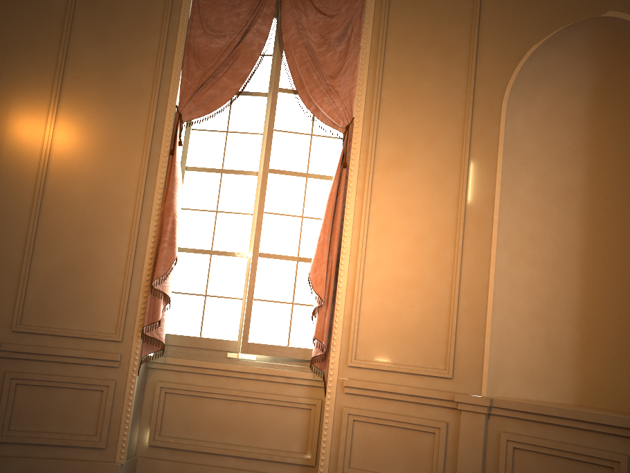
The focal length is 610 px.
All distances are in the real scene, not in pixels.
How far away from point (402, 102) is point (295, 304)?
1.59 metres

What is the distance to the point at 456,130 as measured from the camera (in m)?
4.00

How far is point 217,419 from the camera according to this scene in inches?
171

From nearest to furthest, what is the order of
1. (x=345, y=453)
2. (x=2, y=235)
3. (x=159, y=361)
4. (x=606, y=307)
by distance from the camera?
(x=606, y=307)
(x=345, y=453)
(x=2, y=235)
(x=159, y=361)

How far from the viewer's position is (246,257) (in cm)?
451

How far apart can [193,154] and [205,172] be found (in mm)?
179

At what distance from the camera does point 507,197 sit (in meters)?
3.81

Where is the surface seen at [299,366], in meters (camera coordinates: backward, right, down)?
(-4.32, -0.11, 0.92)

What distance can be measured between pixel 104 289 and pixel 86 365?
520 millimetres

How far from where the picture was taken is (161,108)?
4509mm

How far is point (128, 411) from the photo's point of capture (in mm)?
4140

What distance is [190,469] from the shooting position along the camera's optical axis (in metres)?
4.26

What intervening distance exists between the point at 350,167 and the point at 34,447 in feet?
9.17

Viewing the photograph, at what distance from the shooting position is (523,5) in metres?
3.92

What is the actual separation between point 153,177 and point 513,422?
2891mm

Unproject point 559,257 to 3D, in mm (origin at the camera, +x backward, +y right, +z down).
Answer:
(-3833, 1541, 131)

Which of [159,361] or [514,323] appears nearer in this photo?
[514,323]

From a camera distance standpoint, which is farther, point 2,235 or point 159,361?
point 159,361

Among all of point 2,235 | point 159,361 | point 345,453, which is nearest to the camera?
point 345,453

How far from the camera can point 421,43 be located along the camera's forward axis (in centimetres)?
425

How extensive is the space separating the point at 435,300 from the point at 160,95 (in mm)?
2452

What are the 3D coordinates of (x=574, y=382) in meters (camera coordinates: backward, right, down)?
(-3.66, 1.58, 0.89)
